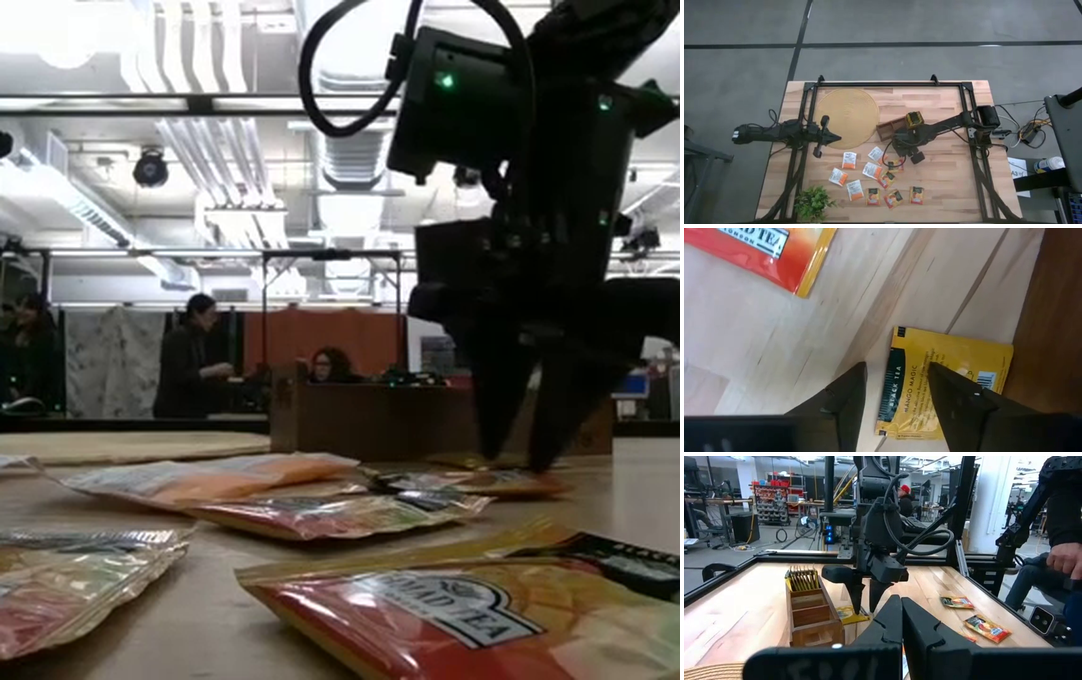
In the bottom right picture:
**Question:** Quick one: lateral offset from the jaws to the long brown wooden compartment tray seen at column 811, row 613?
[1] 0.15 m to the right
[2] 0.15 m to the left
**Answer:** [2] 0.15 m to the left

**Question:** If the end effector travels 0.1 m straight along where it's pointed, does it stop short of the long brown wooden compartment tray seen at column 811, row 613?
[1] Yes
[2] No
**Answer:** [1] Yes

**Question:** For the gripper to line up with the long brown wooden compartment tray seen at column 811, row 613, what vertical move in the end effector's frame is needed?
[1] 0.15 m up
[2] 0.15 m down
**Answer:** [2] 0.15 m down

